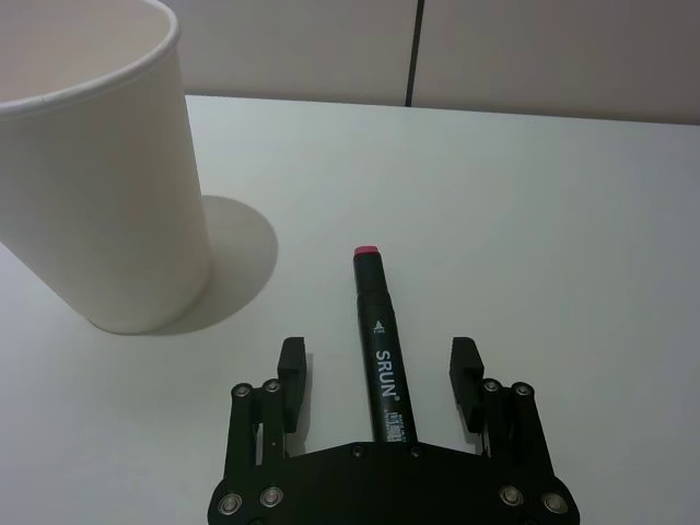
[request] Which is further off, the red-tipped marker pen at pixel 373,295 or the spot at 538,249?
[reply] Probably the spot at 538,249.
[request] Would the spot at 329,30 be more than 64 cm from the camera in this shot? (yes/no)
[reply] no
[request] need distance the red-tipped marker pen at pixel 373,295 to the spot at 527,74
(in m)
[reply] It comes to 0.226 m.
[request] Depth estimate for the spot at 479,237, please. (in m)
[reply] Estimated at 0.228 m.
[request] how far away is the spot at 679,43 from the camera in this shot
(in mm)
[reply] I'd say 282 mm.
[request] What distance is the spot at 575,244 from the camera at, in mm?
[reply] About 227 mm.
